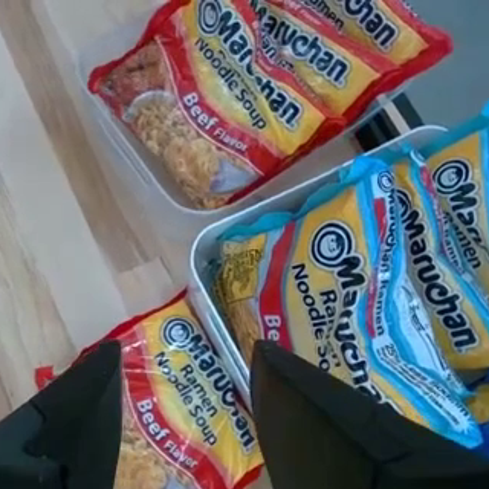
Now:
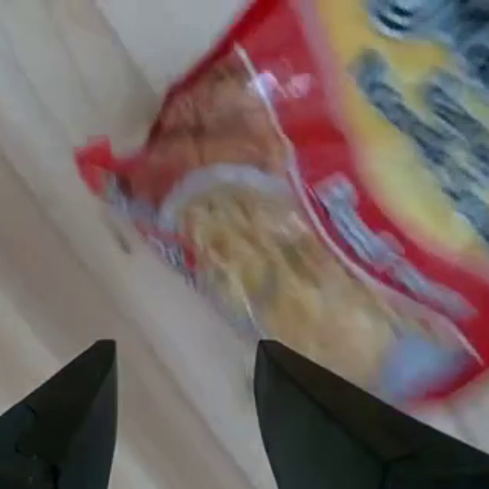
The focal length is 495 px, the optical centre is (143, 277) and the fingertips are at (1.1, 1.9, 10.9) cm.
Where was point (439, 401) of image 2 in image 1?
out of view
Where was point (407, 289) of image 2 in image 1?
[172, 455]
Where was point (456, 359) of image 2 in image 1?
out of view
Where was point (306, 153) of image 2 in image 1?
[135, 385]
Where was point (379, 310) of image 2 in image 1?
[161, 465]
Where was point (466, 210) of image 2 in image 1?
[197, 421]
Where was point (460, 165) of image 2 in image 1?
[196, 403]
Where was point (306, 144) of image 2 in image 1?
[135, 383]
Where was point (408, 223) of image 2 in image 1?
[174, 424]
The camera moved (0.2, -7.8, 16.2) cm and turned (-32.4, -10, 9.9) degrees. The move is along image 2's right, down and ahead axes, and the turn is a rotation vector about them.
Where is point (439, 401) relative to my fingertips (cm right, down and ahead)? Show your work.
In image 1: out of view, so can't triangulate
Depth by eye: about 14.4 cm
Right of the camera = (x - centre x) * depth / focal length = (439 - 143) * 14.4 / 495 = 8.6 cm
Down from the camera = (y - centre y) * depth / focal length = (401 - 277) * 14.4 / 495 = 3.6 cm
From the fingertips = (right, down, depth) - fingertips = (8.6, 3.6, 14.4) - (1.1, 1.9, 10.9) = (7.5, 1.7, 3.5) cm
Would closing now pinch that exact spot? no
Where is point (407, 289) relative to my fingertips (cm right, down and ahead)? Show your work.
In image 1: (172, 455)
Lens distortion: small
With the camera's turn undone = (172, 455) rotated by (32.4, 10, -9.9) degrees = (266, 152)
Disparity in x = 266 - 407 = -141 px
Pixels from centre = 266 - 143 = 123 px
Depth = (focal length * move right - pixels from centre * move ahead) / disparity = (495 * 0.2 - 123 * 16.2) / (-141) = (99 - 1992.6) / (-141) = -1893.6 / (-141) = 13.4 cm
Right of the camera = (x - centre x) * depth / focal length = (407 - 143) * 13.4 / 495 = 7.1 cm
Down from the camera = (y - centre y) * depth / focal length = (289 - 277) * 13.4 / 495 = 0.3 cm
From the fingertips = (right, down, depth) - fingertips = (7.1, 0.3, 13.4) - (1.1, 1.9, 10.9) = (6.0, -1.6, 2.5) cm
Would closing now pinch that exact spot? no
